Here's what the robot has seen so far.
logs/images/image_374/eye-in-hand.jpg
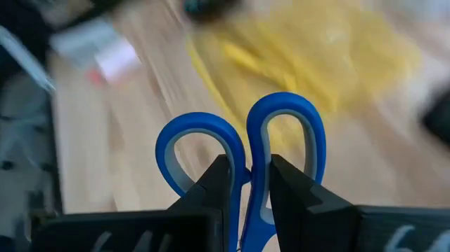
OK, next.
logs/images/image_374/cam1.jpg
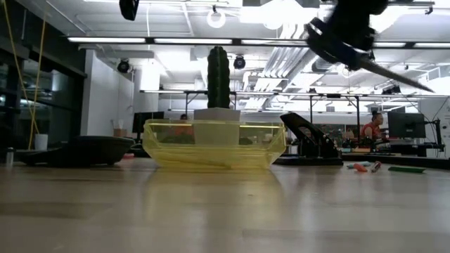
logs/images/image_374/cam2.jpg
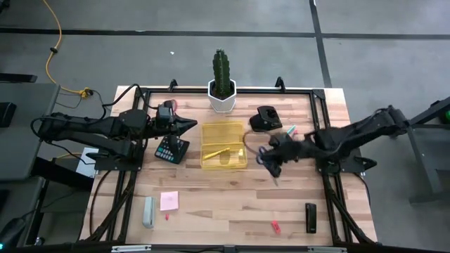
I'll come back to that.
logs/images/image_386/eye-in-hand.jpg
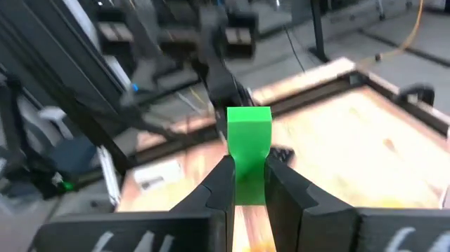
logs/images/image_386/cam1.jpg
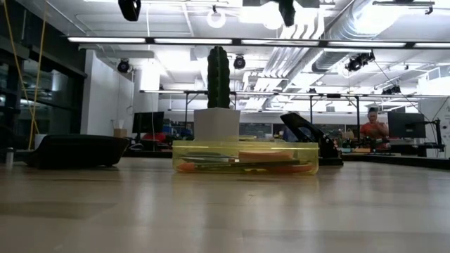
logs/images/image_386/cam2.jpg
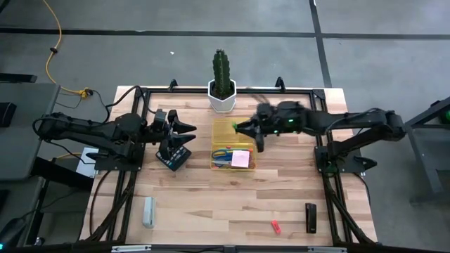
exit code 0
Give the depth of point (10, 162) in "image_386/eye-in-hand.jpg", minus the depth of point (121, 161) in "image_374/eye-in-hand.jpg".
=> 206 millimetres.
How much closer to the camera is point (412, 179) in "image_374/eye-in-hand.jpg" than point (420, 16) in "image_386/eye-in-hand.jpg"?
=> 2183 millimetres.
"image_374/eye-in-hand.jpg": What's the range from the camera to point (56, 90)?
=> Roughly 508 millimetres.
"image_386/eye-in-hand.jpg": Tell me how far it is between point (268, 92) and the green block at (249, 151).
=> Roughly 649 millimetres.
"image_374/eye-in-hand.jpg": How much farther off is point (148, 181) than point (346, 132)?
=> Roughly 56 millimetres.
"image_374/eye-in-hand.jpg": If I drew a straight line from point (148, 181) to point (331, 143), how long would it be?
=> Roughly 273 millimetres.
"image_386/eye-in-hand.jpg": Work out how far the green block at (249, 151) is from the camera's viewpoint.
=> Roughly 101 millimetres.
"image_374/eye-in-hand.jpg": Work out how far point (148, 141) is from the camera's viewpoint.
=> Roughly 380 millimetres.
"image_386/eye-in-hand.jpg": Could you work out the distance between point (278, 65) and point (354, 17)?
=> Roughly 1355 millimetres.
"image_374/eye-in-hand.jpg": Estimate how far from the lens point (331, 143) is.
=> Roughly 294 millimetres.
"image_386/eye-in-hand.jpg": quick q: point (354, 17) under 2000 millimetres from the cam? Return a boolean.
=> False
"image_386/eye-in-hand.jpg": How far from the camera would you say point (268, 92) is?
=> Roughly 728 millimetres.
